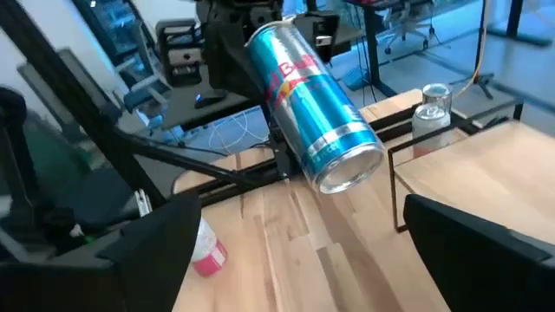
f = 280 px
Tell me whether the can at pixel [332, 139] sits left of the fingers. Write 1 for yes and 0 for no.
0
Determine if the end effector, advanced 40 mm along its pointing direction, would still be short of the can at pixel [332, 139]. Write 1 for yes and 0 for no.
1
From the hand camera, give the can at pixel [332, 139]'s vertical offset from the gripper centerline. Reply in plain English.
6 mm up.
